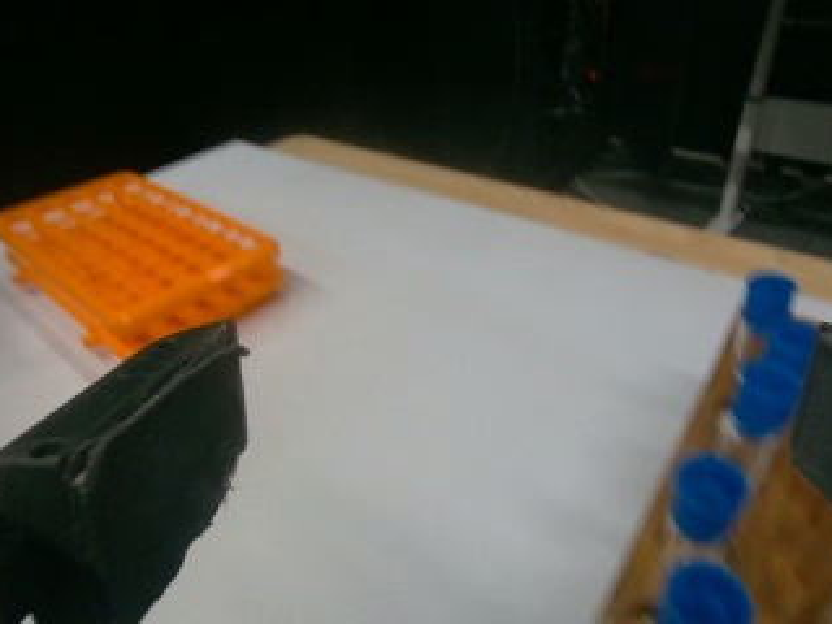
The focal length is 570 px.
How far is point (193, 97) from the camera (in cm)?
118.0
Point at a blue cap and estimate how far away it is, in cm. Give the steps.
Location: (711, 482)
Edge pixels: (686, 534), (725, 458)
Span in pixels = √((725 - 686)² + (534 - 458)²) = 85 px
Physical span ≈ 2.1 cm
Depth = focal length × physical span / span in pixels = 570 × 2.1 / 85 = 14.1 cm
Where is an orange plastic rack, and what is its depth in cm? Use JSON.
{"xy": [149, 263], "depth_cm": 39.2}
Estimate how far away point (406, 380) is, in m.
0.350
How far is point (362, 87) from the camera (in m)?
1.704
